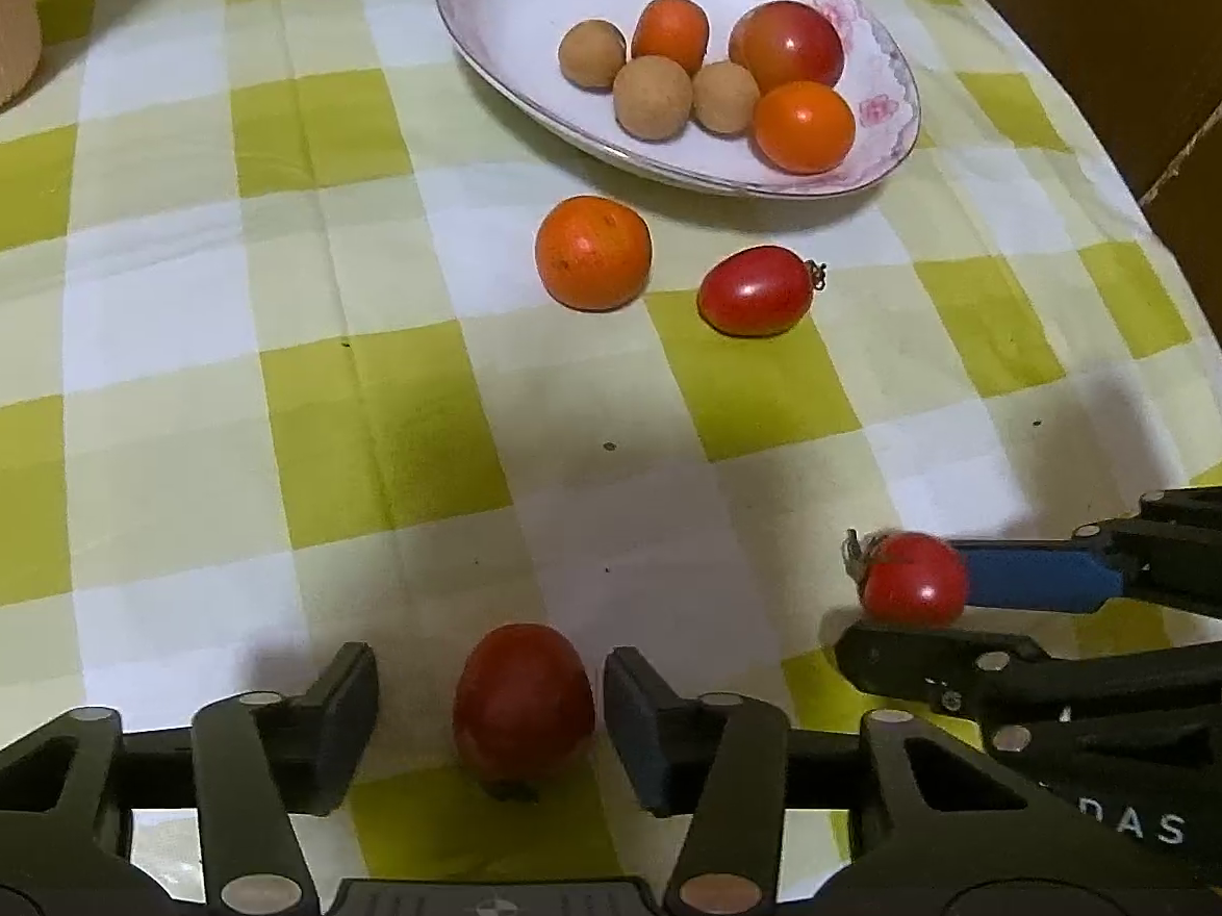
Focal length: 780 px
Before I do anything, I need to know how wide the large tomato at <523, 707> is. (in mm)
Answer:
The large tomato at <523, 707>: about 29 millimetres.
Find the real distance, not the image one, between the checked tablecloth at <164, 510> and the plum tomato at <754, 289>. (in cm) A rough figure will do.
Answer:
I'd say 17 centimetres.
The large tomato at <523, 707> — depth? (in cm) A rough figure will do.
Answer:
That's 14 centimetres.
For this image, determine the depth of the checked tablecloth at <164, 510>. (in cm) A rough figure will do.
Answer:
I'd estimate 18 centimetres.
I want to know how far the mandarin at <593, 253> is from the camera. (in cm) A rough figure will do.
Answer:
Roughly 20 centimetres from the viewpoint.
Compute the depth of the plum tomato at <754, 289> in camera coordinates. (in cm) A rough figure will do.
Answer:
Roughly 21 centimetres from the viewpoint.
